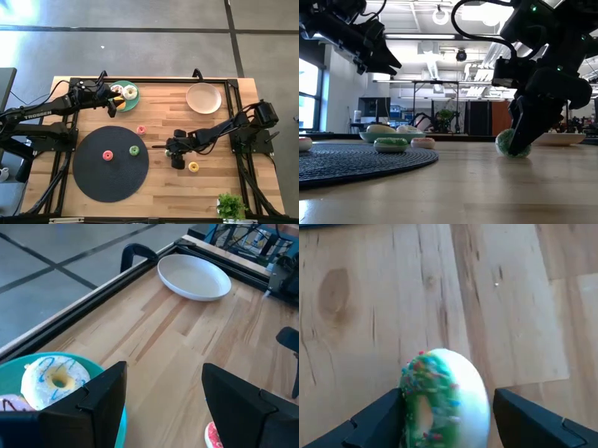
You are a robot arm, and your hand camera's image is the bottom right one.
Q1. What's the depth of the green-frosted donut seen at (444, 414) in this frame? Report lengths in inches.
A1. 3.5 inches

Q2. How far should the hand move laterally to line up with the green-frosted donut seen at (444, 414)? Report lengths in inches.
A2. left 0.2 inches

